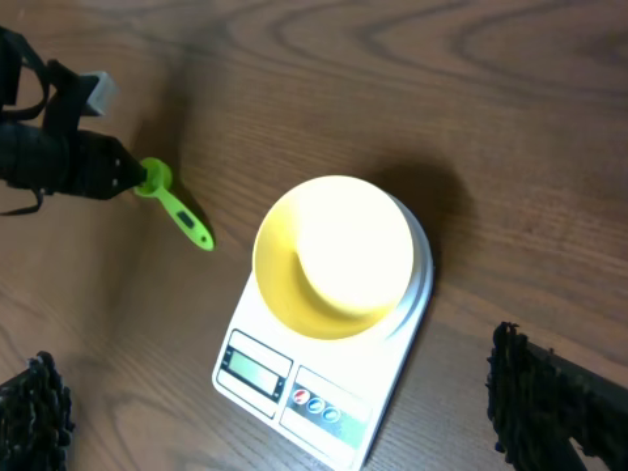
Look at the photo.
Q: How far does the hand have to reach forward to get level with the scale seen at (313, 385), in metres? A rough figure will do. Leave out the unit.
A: 0.19
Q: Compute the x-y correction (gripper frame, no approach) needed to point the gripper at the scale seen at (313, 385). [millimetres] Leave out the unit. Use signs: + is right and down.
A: [39, 186]
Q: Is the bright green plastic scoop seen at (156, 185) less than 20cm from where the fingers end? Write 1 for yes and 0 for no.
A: 0
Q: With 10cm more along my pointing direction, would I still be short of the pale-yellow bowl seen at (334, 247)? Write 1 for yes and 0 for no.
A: 1
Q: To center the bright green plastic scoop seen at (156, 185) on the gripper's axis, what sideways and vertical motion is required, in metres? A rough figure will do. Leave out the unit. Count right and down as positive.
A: [-0.13, 0.08]
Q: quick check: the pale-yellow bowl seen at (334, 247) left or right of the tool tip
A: right
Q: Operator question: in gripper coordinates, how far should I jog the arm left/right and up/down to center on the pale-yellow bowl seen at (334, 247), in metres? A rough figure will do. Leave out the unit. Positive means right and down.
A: [0.05, 0.08]
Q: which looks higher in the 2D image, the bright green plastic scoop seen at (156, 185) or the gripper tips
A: the bright green plastic scoop seen at (156, 185)
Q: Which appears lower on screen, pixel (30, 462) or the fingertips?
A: pixel (30, 462)
